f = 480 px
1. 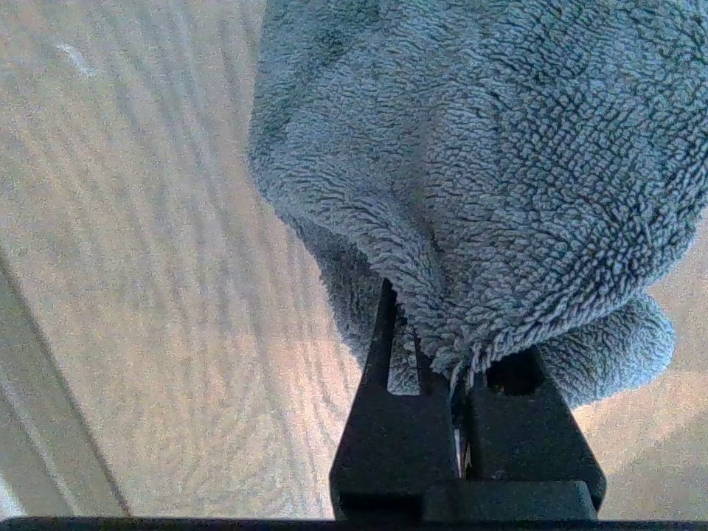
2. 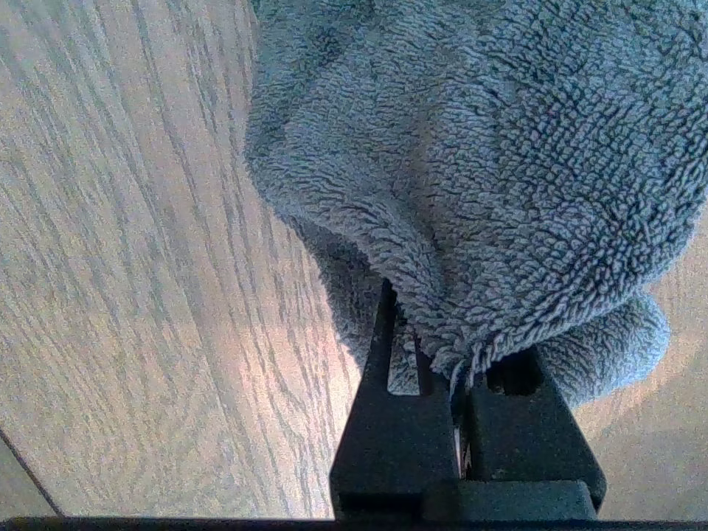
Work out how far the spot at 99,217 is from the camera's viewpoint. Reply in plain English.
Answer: About 206mm from the camera.
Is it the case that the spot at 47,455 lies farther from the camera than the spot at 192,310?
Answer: Yes.
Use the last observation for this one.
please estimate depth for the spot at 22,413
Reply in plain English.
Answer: That's 258mm.
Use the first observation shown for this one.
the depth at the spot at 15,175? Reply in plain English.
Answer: It's roughly 226mm from the lens.
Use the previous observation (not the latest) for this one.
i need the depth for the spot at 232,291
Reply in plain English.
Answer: I'd say 255mm.
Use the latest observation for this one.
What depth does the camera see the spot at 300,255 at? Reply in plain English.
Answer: Maybe 225mm.
